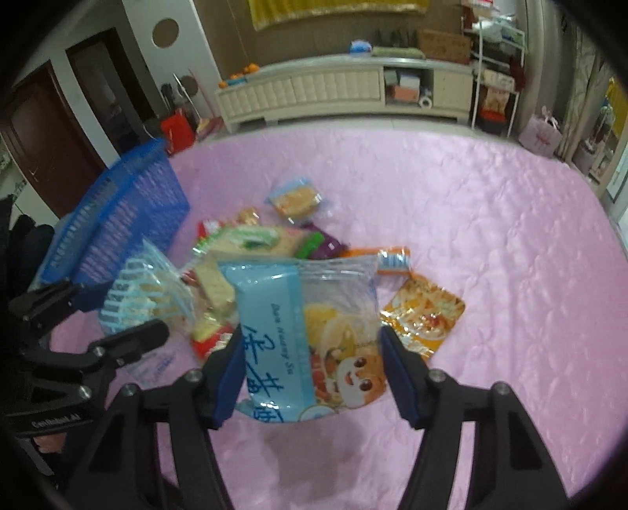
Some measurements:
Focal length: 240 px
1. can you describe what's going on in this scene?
a gripper is holding a clear and light blue food packet over a quilted pink surface, with a pile of other packaged snacks behind it. a blue plastic basket sits off to the left. in the background there's a long low cabinet, a white shelf rack and some dark doorways.
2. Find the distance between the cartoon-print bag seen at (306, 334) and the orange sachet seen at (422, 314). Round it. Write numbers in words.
thirteen centimetres
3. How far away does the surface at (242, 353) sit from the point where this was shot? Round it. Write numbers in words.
ten centimetres
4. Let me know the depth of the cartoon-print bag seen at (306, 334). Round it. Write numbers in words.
ten centimetres
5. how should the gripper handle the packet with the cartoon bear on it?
squeeze it gently from both sides so the soft packaging doesn't burst and the food inside isn't crushed.
